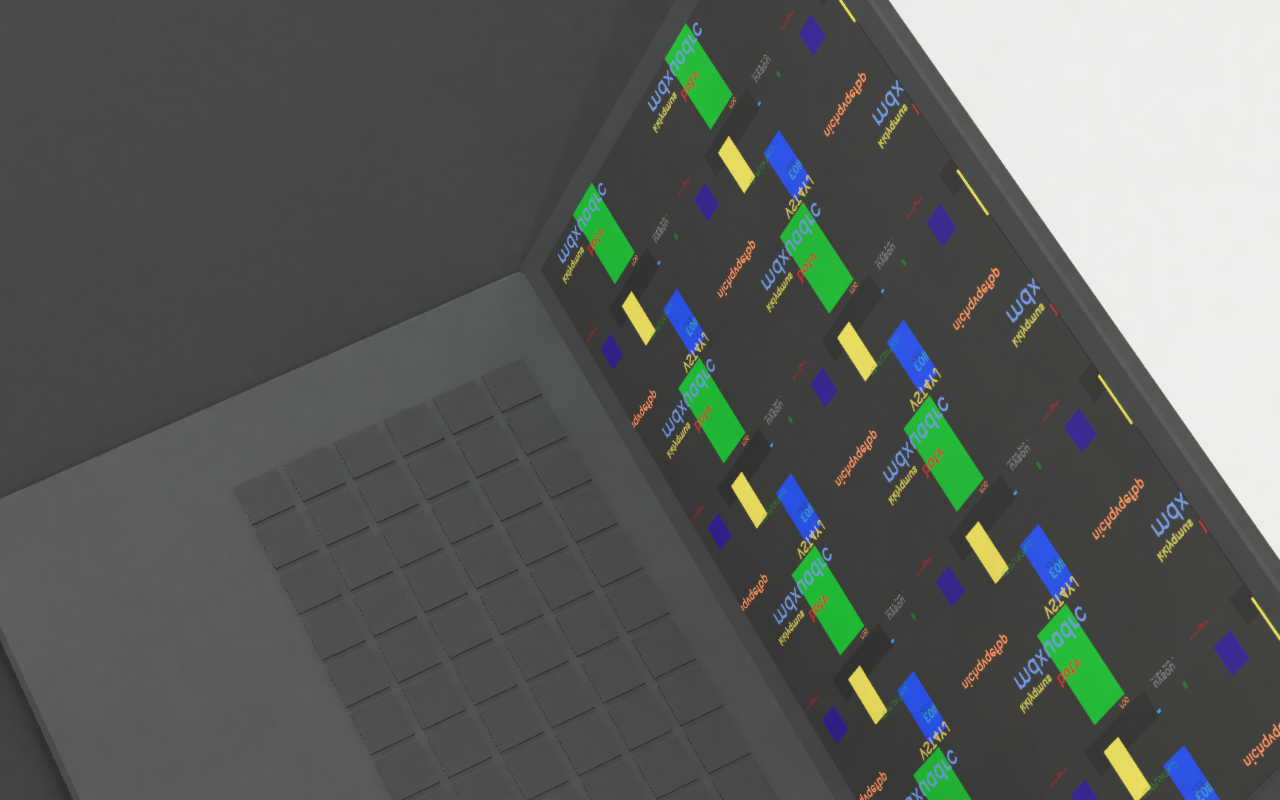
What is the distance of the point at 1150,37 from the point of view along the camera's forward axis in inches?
73.85

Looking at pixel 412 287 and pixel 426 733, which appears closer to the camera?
pixel 426 733

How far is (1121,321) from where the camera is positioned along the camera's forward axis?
1.772 m

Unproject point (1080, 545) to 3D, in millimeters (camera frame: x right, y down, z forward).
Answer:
(127, 42, 840)

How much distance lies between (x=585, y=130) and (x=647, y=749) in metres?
0.255

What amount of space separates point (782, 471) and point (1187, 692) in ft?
0.580

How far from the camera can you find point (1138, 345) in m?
1.764

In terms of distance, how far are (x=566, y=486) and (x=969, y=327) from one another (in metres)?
0.191

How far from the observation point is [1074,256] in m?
1.795

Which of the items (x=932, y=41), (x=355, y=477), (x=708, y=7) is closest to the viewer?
(x=708, y=7)

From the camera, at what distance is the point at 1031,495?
85.3 centimetres

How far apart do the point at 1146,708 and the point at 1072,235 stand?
3.279 ft

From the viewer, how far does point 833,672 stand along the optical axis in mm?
937

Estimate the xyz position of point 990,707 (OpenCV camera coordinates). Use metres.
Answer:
(0.106, 0.093, 0.881)

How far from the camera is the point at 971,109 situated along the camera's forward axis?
1848 mm

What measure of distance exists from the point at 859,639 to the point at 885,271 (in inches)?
4.76

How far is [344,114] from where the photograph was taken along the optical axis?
109.0 centimetres

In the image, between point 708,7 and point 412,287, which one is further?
point 412,287

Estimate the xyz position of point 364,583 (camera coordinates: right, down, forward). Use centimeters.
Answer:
(-9.3, 6.2, 98.2)

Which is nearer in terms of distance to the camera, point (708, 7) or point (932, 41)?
point (708, 7)

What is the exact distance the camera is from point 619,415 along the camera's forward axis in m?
1.010

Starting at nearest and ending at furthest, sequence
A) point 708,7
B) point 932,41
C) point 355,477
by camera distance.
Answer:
1. point 708,7
2. point 355,477
3. point 932,41

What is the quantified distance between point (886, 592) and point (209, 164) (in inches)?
12.85
